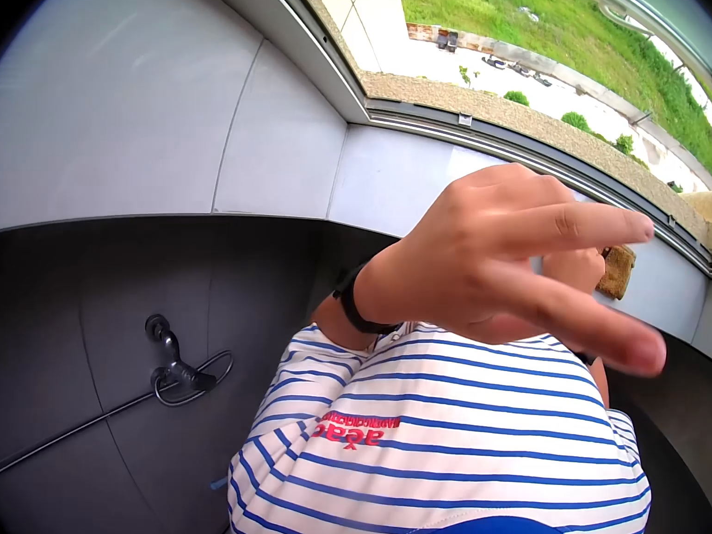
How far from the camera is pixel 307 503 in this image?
130 mm

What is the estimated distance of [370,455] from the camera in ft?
0.499

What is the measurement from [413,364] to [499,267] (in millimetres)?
131

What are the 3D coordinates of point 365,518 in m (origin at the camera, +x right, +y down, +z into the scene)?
(0.004, 0.144, 0.116)

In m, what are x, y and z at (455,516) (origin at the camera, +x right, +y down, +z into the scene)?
(0.055, 0.139, 0.106)

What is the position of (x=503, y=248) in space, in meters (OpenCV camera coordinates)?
(0.059, -0.008, 0.104)

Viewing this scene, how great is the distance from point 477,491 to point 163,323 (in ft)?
2.175

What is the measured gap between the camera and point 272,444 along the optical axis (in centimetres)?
17.6

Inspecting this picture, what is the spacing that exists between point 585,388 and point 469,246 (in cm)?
19.5

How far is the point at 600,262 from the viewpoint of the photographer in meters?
0.259

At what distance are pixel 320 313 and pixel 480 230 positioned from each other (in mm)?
229

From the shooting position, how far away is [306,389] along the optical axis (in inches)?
8.93

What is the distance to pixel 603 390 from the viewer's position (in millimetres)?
264

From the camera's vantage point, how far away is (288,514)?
0.405 feet

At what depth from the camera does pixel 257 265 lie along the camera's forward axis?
924 mm

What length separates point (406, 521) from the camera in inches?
4.34
